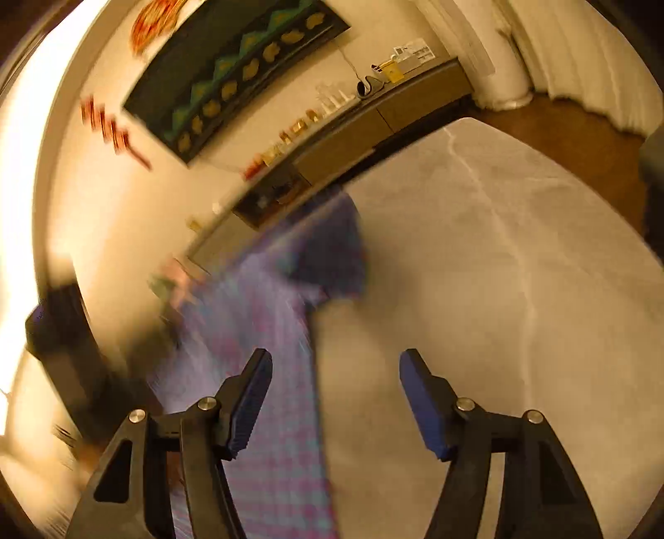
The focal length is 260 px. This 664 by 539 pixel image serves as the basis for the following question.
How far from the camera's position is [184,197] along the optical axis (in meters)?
1.80

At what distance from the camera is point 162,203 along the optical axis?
1.80m

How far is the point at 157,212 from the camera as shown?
1854 mm

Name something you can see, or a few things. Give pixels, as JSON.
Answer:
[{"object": "table", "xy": [498, 269]}, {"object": "shirt", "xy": [273, 331]}]

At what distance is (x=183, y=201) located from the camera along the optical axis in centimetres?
182.4

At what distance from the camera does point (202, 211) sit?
1916mm

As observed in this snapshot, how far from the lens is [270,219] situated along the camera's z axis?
1855 mm
